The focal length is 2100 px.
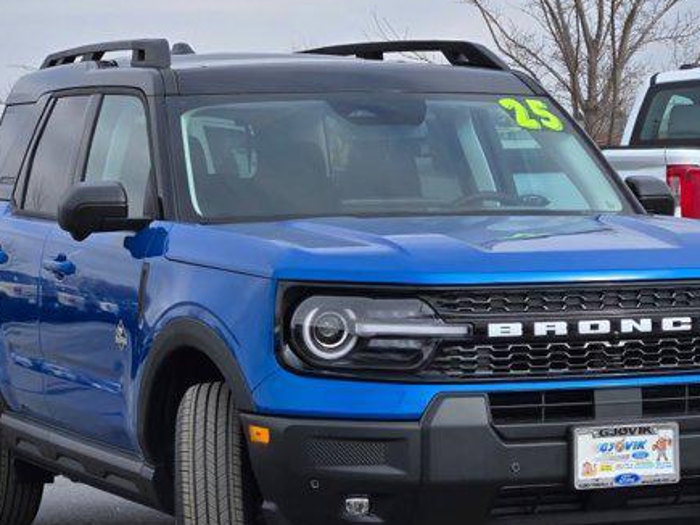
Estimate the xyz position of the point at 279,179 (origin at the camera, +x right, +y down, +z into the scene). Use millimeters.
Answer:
(-242, -283, 7160)

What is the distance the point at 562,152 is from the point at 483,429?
7.11 ft

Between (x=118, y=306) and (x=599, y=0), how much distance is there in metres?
16.9

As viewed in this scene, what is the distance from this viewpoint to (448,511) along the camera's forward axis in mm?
5848

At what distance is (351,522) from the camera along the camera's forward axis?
587 centimetres

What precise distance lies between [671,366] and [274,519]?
1231 mm

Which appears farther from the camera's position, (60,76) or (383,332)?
(60,76)

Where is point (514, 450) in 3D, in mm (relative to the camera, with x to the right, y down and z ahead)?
(456, 521, 5813)

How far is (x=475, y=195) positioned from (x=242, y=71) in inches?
37.8

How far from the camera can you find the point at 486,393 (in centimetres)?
585

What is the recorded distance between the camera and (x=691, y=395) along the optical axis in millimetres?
6065

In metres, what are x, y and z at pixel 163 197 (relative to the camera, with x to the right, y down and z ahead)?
(-0.63, -0.22, 7.07)

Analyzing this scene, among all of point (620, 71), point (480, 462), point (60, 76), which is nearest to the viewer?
point (480, 462)

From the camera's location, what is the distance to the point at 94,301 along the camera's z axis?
7.30 m

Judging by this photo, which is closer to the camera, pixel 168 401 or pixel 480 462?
pixel 480 462

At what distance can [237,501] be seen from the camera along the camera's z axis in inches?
242

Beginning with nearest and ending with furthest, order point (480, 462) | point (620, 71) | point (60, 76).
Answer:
point (480, 462) → point (60, 76) → point (620, 71)

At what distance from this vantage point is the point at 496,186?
7.45 metres

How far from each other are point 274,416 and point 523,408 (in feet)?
2.31

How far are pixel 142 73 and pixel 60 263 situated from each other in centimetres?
76

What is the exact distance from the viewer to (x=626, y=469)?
591cm

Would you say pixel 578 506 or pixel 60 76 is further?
pixel 60 76

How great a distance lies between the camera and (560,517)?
5.97 meters
